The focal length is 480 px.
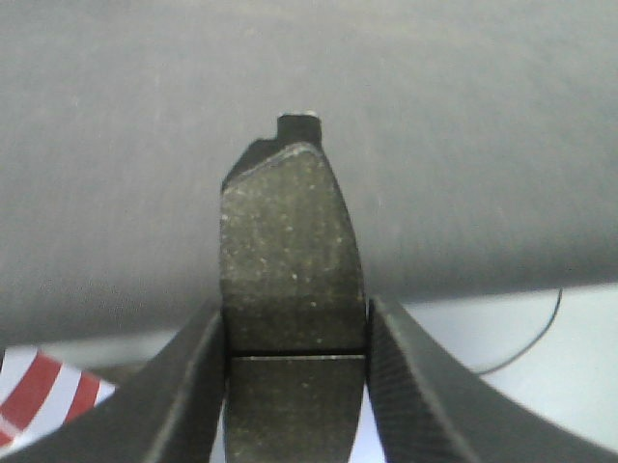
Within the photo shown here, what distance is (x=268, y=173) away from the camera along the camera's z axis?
114 millimetres

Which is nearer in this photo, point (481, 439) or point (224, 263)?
point (481, 439)

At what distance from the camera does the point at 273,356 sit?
0.11 metres

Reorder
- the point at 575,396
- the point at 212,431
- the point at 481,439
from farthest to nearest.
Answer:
1. the point at 575,396
2. the point at 212,431
3. the point at 481,439

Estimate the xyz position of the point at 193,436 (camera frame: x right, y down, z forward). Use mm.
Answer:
(-17, 37, 79)

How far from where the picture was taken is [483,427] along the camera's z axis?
2.51 inches

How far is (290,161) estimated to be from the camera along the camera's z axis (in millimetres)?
114

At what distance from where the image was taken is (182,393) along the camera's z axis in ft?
0.25

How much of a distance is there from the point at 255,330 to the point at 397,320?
0.03 metres

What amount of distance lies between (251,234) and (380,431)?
0.166 ft

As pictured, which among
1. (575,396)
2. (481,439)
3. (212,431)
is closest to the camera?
(481,439)

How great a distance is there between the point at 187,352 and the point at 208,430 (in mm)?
16

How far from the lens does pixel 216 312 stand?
108 millimetres

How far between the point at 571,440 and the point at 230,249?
7.5 cm

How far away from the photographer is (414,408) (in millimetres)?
80

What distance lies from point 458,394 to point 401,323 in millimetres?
28

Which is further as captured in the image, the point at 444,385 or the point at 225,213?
the point at 225,213

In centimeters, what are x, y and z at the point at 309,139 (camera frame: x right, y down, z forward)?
(0.3, -1.8, 11.8)

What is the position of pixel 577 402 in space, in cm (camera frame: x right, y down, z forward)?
(68.8, 46.7, 116.3)

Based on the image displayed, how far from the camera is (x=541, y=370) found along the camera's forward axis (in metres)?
1.07

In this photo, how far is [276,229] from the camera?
112 mm

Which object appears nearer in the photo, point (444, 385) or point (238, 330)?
point (444, 385)

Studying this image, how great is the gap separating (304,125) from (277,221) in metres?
0.03
